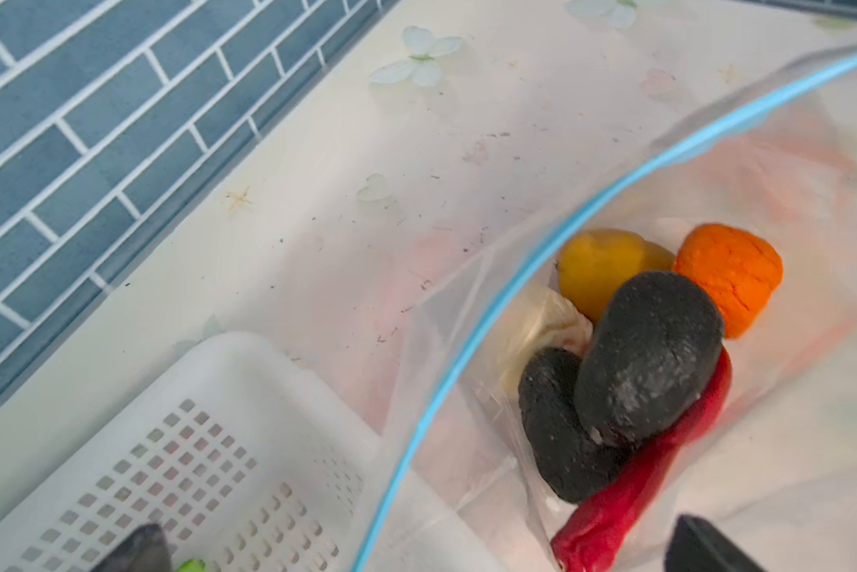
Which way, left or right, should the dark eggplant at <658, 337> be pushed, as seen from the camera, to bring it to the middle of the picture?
left
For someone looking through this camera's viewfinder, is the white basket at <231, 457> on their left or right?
left
